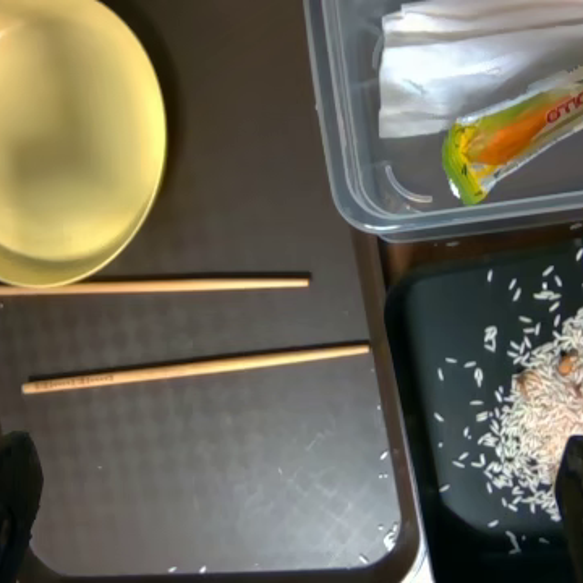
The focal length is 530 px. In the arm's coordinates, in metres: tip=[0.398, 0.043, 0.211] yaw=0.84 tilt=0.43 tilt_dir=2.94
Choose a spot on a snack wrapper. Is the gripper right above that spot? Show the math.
Snack wrapper: at (499, 136)
Going straight down, the gripper lands at: (377, 330)
Offset right in the image ≈ 0.060 m
Offset up in the image ≈ 0.101 m
Image right, in the arm's axes = (cos(yaw), sin(yaw)) = (cos(0.84), sin(0.84)) = (0.667, 0.745)
Image up, in the arm's axes = (-sin(yaw), cos(yaw)) = (-0.745, 0.667)
Move = offset right × image right + offset up × image up = 0.060 × (0.667, 0.745) + 0.101 × (-0.745, 0.667) = (-0.035, 0.112) m
New position = tip + move = (0.398, 0.043) + (-0.035, 0.112) = (0.363, 0.155) m
Distance to move = √((-0.035)² + 0.112²) = 0.117 m
Lined up (within 0.02 m)? 0.117 ≥ 0.02, so no
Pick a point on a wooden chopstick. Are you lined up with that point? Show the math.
Wooden chopstick: at (237, 363)
Going straight down, the gripper lands at: (377, 330)
Offset right in the image ≈ -0.085 m
Offset up in the image ≈ -0.024 m
Image right, in the arm's axes = (cos(yaw), sin(yaw)) = (cos(0.84), sin(0.84)) = (0.667, 0.745)
Image up, in the arm's axes = (-sin(yaw), cos(yaw)) = (-0.745, 0.667)
Move = offset right × image right + offset up × image up = -0.085 × (0.667, 0.745) + (-0.024) × (-0.745, 0.667) = (-0.039, -0.079) m
New position = tip + move = (0.398, 0.043) + (-0.039, -0.079) = (0.359, -0.036) m
Distance to move = √((-0.039)² + (-0.079)²) = 0.088 m
Lined up (within 0.02 m)? 0.088 ≥ 0.02, so no
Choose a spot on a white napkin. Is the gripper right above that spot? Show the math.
White napkin: at (470, 49)
Going straight down, the gripper lands at: (377, 330)
Offset right in the image ≈ 0.045 m
Offset up in the image ≈ 0.144 m
Image right, in the arm's axes = (cos(yaw), sin(yaw)) = (cos(0.84), sin(0.84)) = (0.667, 0.745)
Image up, in the arm's axes = (-sin(yaw), cos(yaw)) = (-0.745, 0.667)
Move = offset right × image right + offset up × image up = 0.045 × (0.667, 0.745) + 0.144 × (-0.745, 0.667) = (-0.077, 0.130) m
New position = tip + move = (0.398, 0.043) + (-0.077, 0.130) = (0.321, 0.173) m
Distance to move = √((-0.077)² + 0.130²) = 0.151 m
Lined up (within 0.02 m)? 0.151 ≥ 0.02, so no
